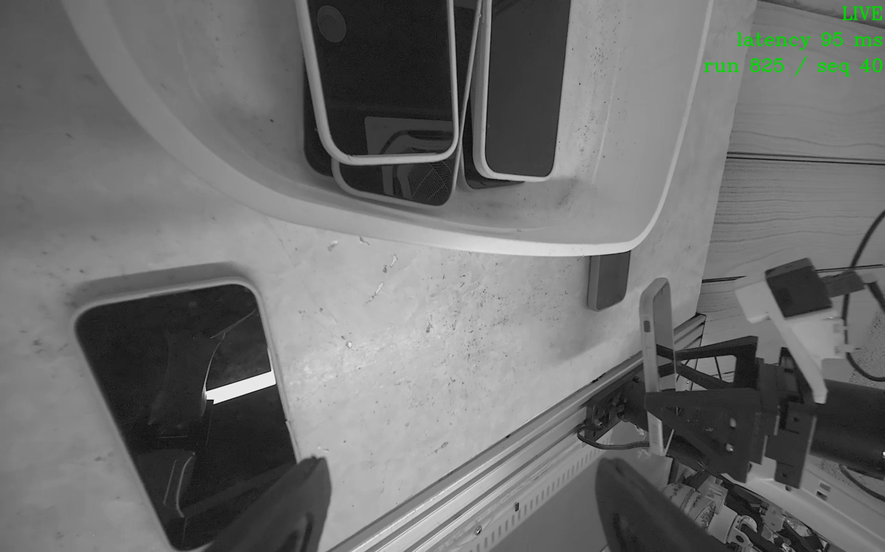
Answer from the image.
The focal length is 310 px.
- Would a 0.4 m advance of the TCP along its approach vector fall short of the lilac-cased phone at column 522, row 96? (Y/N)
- N
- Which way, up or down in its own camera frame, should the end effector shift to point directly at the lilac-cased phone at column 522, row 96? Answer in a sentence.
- Shift up.
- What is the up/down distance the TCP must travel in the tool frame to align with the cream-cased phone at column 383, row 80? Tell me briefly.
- Around 0.105 m up, I think.
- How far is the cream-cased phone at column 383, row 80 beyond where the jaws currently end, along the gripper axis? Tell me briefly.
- Roughly 0.114 m ahead of the tips.
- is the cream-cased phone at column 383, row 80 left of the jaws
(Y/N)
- Y
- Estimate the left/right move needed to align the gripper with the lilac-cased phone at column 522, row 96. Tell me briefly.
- About 0.048 m to the right.
